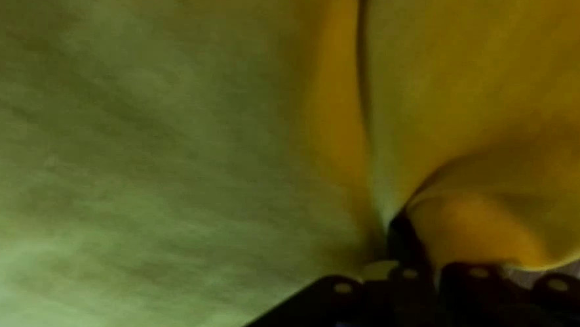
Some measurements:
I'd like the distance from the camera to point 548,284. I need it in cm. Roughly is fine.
The depth is 11 cm.
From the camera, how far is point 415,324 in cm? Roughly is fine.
Estimated at 10 cm.
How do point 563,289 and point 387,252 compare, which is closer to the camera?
Going with point 563,289.
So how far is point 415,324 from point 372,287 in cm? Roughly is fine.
Around 3 cm.
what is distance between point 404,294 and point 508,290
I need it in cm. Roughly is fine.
Best guess: 3 cm.
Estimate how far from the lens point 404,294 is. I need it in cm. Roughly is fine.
It's 11 cm away.
